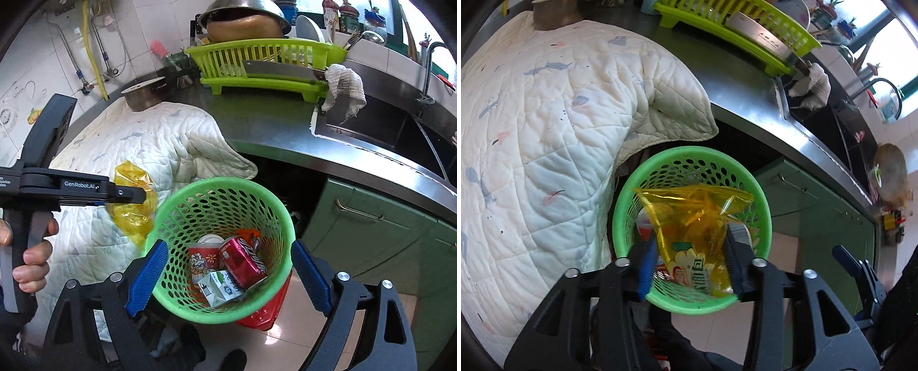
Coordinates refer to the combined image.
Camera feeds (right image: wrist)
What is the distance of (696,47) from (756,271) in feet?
1.348

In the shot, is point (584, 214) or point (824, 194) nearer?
point (584, 214)

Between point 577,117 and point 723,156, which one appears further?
point 723,156

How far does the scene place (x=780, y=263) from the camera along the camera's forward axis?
3.487ft

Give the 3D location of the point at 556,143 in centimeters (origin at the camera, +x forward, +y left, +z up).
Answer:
(14.5, 14.4, 4.5)

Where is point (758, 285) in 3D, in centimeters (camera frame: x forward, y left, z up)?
(6.5, -3.0, -4.5)

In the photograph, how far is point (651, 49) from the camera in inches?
9.14

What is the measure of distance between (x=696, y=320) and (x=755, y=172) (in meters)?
0.898

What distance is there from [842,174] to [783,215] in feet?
1.184

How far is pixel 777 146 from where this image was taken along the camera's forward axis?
0.313 m

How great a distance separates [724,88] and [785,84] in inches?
9.44

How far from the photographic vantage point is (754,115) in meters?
0.284

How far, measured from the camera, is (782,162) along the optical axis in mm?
357

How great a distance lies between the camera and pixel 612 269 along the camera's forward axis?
0.229 ft

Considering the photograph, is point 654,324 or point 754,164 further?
point 654,324

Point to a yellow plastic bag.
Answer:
[693, 217]

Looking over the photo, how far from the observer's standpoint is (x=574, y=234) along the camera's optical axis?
0.458 feet

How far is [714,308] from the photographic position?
0.217 m
